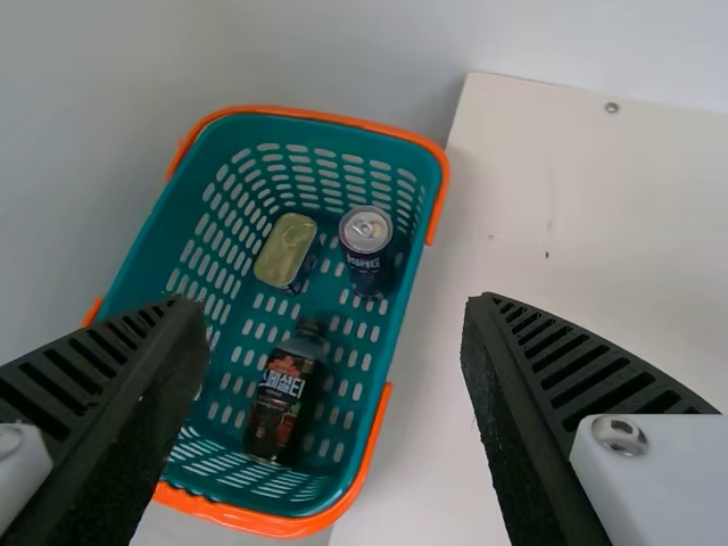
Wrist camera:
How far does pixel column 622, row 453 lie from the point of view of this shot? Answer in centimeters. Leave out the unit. 6.4
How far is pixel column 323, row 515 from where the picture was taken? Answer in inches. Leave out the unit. 12.4
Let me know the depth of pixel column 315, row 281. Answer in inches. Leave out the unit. 23.7
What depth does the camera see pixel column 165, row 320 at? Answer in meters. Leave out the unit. 0.104
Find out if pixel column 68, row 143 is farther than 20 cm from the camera yes
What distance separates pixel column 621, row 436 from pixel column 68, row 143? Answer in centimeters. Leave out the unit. 54.7
